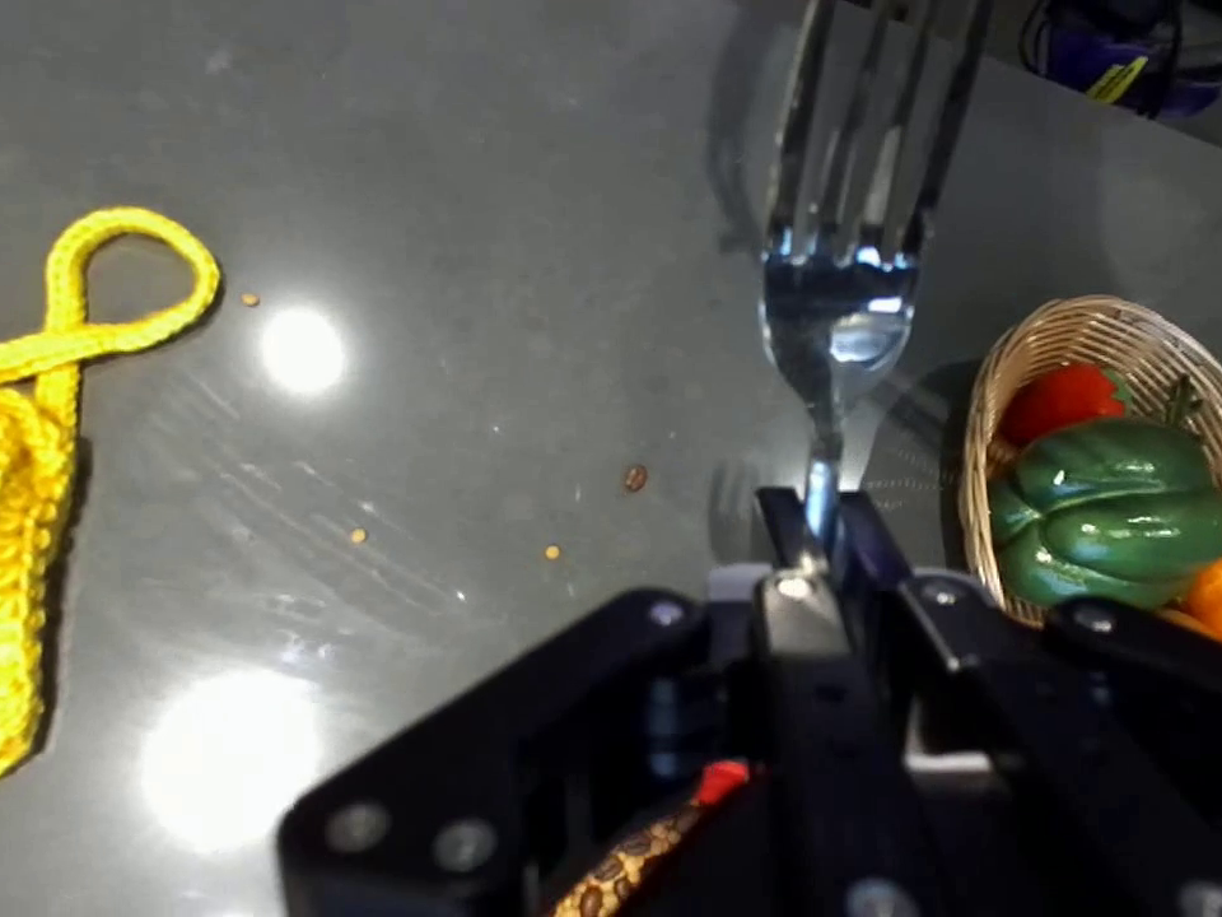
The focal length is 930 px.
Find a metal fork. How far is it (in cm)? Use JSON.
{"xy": [839, 271], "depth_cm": 14.8}
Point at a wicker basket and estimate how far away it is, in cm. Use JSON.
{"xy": [1100, 329], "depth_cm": 44.1}
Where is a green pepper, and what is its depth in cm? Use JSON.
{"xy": [1111, 517], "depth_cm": 36.6}
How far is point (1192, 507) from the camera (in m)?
0.369
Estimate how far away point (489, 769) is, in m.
0.092
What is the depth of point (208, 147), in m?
0.407
